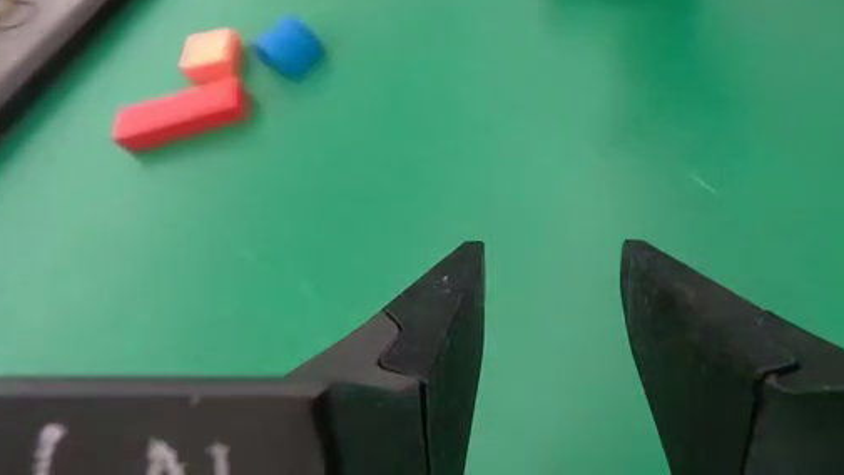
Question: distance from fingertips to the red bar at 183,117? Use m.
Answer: 0.290 m

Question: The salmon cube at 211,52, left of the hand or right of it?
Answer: left

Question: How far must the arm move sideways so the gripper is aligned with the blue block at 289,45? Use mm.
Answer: 142 mm to the left

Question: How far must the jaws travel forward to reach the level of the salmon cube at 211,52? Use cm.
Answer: 25.2 cm

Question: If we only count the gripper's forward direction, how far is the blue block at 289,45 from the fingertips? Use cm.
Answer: 24.3 cm

